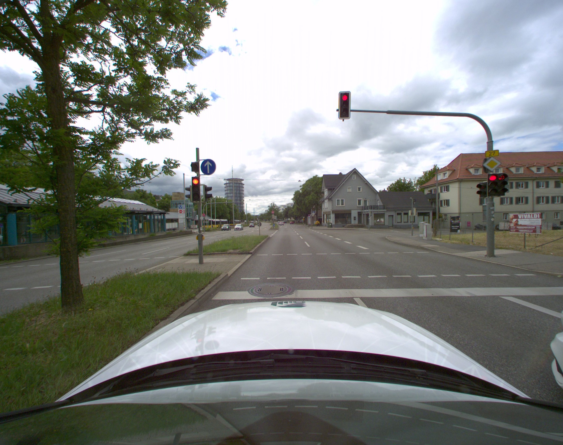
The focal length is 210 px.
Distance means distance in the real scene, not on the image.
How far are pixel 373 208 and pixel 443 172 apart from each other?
18.7 m

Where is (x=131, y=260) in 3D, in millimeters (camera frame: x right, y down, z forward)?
(-6777, 1727, 9293)

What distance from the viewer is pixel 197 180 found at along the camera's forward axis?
7651 mm

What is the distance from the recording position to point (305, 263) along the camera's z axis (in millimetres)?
7780

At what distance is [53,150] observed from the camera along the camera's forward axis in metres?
3.03

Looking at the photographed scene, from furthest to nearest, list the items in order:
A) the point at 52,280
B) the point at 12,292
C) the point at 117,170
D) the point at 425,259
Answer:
the point at 425,259
the point at 52,280
the point at 12,292
the point at 117,170

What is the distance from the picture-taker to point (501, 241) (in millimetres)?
11576

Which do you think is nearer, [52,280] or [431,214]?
[52,280]

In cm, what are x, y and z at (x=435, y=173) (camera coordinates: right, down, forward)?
(3263, -1030, 4584)

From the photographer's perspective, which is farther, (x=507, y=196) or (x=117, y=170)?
(x=507, y=196)

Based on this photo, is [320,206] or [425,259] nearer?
[425,259]

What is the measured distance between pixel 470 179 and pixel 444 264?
4338 centimetres

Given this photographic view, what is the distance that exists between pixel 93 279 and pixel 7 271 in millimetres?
6194

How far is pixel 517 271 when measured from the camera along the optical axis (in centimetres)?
618

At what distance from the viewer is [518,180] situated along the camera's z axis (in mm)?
39421

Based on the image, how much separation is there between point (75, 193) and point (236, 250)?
294 inches

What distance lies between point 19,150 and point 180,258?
7066mm

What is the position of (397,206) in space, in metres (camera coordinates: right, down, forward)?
(21.12, -2.77, 39.81)

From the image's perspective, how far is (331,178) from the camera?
48059 millimetres

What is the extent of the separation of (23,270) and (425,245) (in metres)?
18.6

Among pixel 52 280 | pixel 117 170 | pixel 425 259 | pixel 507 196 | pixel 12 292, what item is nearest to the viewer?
pixel 117 170

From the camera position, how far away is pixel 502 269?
6496mm

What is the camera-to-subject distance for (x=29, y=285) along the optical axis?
5.89 meters
